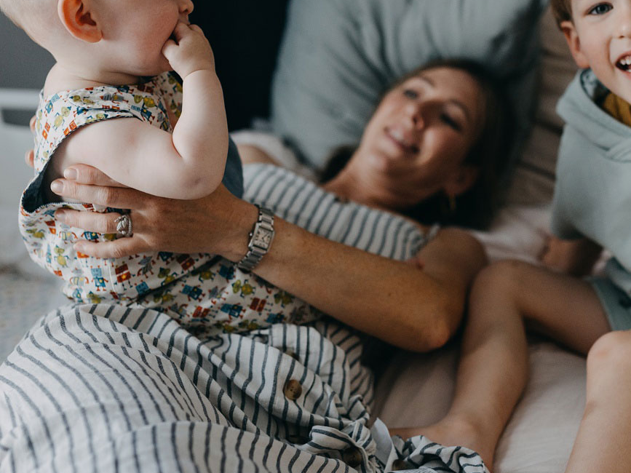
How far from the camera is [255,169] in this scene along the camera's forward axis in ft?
4.40

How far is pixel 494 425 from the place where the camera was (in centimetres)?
102

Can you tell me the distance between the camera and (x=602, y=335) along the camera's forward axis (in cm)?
109

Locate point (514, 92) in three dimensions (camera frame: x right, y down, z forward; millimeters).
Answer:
(404, -292, 1573)

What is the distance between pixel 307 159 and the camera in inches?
66.8

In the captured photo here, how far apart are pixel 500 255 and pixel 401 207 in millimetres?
208

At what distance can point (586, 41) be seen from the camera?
1.01 meters

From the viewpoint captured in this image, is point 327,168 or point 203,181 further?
point 327,168

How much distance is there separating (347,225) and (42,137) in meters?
0.51

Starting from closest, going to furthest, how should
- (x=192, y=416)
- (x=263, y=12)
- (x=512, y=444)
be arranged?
1. (x=192, y=416)
2. (x=512, y=444)
3. (x=263, y=12)

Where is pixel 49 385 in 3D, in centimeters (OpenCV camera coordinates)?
(-26, 15, 82)

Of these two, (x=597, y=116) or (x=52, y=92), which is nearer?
(x=52, y=92)

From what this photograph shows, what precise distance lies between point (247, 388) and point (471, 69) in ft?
2.83

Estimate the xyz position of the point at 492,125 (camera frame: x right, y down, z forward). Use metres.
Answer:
(0.34, -0.22, 1.51)

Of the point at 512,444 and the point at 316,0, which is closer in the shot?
the point at 512,444

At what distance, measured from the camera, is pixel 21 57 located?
151cm

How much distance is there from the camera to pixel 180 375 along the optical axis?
34.9 inches

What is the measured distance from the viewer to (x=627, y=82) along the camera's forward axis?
38.3 inches

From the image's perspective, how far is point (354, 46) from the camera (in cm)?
167

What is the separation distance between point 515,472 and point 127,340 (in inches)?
19.4

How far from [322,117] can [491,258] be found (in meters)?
0.49

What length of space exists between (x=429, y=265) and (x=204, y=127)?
21.4 inches

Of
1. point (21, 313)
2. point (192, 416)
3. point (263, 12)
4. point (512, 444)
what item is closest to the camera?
point (192, 416)
